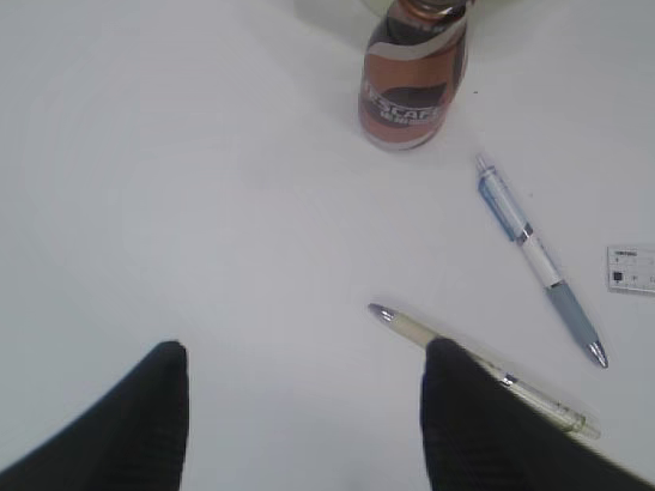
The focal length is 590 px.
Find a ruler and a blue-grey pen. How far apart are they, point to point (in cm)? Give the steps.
Ruler: at (637, 270), depth ≈ 36.8 cm
Blue-grey pen: at (493, 189), depth ≈ 37.5 cm
Difference across the image ≈ 10.0 cm
Depth difference = 37.5 - 36.8 = 0.7 cm
Straight-line distance = √(difference across the image² + depth difference²) = √(10.0² + 0.7²) = 10.0 cm
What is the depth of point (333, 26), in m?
0.418
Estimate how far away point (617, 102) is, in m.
0.395
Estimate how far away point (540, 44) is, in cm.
40.8
